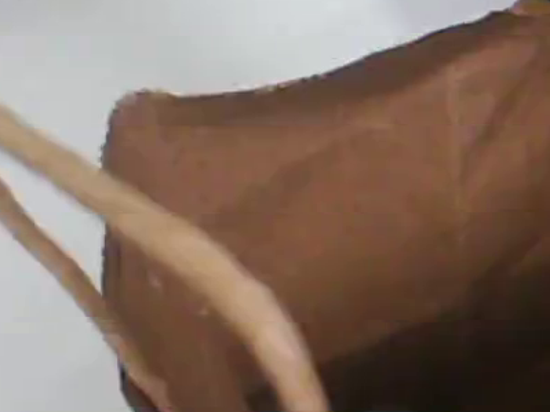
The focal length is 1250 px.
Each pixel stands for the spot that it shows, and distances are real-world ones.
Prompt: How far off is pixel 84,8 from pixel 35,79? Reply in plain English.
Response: Roughly 4.8 centimeters in a straight line.

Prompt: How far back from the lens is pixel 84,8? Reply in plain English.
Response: Roughly 62.1 centimeters.

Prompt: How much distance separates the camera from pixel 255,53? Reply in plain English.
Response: About 59.3 centimeters.

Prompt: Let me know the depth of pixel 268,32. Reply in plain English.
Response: That's 59.9 centimeters.

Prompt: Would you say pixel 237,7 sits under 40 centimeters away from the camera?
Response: No

